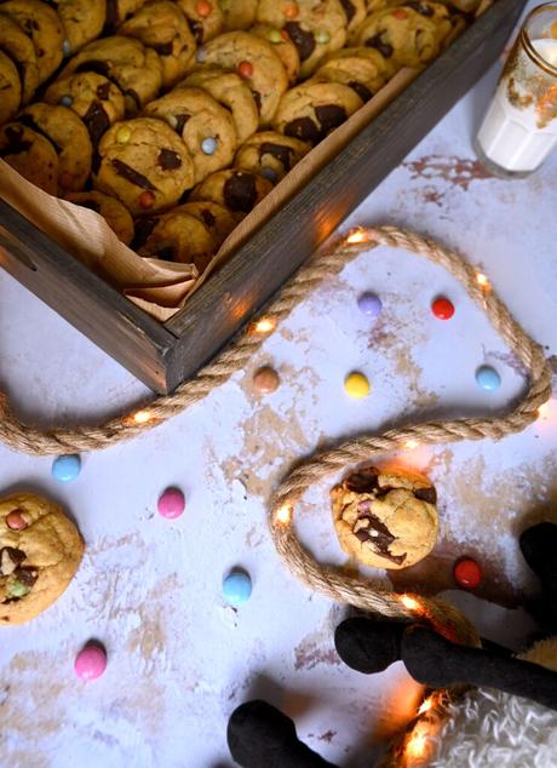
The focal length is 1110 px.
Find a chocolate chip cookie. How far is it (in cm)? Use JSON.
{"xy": [385, 517], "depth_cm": 56.7}
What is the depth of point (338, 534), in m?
0.579
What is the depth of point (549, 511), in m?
0.599
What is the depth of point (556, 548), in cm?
57.0
